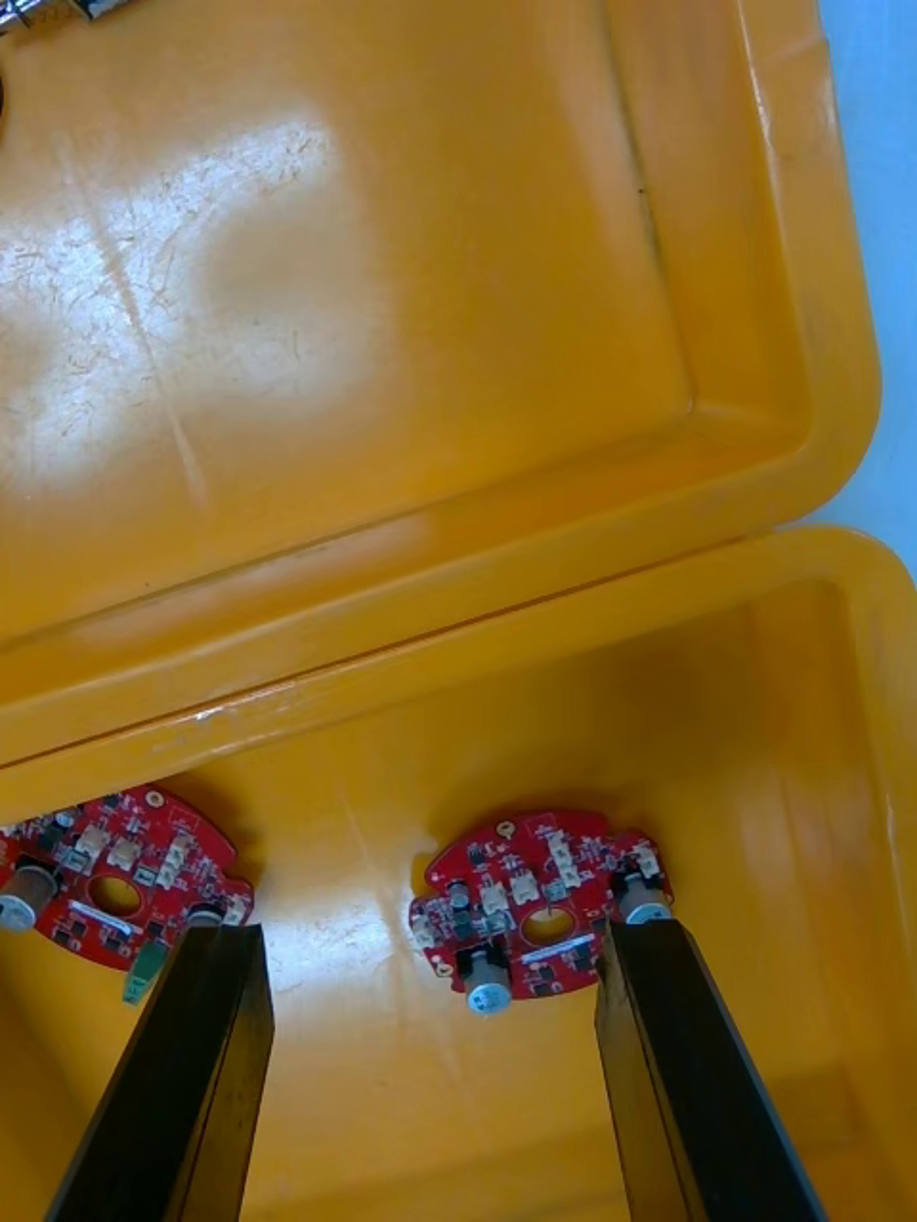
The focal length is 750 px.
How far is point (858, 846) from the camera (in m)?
0.216
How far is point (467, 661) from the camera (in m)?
0.180
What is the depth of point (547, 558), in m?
0.174
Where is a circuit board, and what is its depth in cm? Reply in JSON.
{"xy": [577, 871], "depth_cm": 25.5}
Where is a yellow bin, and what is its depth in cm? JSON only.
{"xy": [352, 447], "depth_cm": 23.0}
